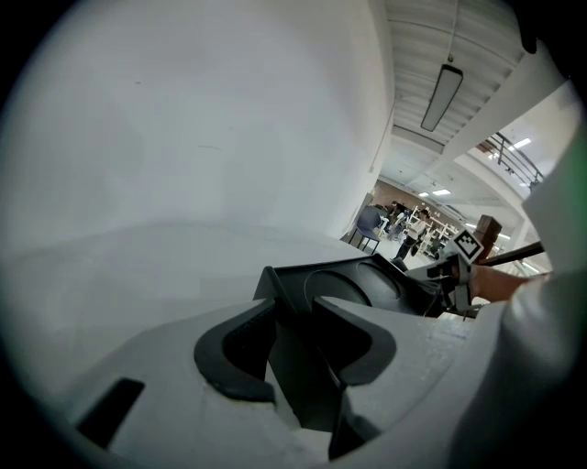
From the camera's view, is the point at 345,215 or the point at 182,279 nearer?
the point at 182,279

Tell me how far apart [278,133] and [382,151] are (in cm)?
282.4

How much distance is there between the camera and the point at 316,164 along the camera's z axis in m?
0.612

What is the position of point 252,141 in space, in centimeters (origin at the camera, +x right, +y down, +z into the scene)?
(-10.5, -22.9, 30.5)

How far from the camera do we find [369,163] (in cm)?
164.8

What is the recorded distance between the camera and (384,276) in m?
0.165

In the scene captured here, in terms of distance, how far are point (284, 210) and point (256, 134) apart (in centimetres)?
33.5

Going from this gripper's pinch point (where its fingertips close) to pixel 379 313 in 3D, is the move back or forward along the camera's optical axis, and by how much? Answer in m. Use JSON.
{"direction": "back", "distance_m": 0.038}

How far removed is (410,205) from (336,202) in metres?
6.012

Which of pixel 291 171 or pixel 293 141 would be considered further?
pixel 291 171

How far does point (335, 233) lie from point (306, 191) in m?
1.453

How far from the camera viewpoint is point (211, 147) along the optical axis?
0.777 ft

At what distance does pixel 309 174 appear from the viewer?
608 mm

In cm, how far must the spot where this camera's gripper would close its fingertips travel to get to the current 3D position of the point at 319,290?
1.8

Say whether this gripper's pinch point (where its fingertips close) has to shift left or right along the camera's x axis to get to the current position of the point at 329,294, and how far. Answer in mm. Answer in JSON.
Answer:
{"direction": "right", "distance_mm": 25}

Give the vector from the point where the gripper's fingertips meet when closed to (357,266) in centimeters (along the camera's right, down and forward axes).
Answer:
(7.0, -1.1, 4.9)

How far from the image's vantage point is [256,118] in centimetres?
27.4

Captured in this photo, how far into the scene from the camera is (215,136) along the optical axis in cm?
22.8

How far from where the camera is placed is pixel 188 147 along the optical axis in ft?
0.658

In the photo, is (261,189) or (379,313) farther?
(261,189)

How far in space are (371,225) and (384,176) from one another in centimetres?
498.2

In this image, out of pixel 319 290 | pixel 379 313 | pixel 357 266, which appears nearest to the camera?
pixel 379 313

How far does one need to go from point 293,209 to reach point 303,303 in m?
0.567

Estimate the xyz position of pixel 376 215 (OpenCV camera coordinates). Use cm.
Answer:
(162.9, -32.0, 249.4)

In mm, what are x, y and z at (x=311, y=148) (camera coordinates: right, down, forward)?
(70, -342, 516)

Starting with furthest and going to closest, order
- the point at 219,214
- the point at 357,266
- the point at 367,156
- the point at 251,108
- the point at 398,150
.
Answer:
the point at 398,150, the point at 367,156, the point at 219,214, the point at 251,108, the point at 357,266

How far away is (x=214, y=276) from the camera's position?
21.4 cm
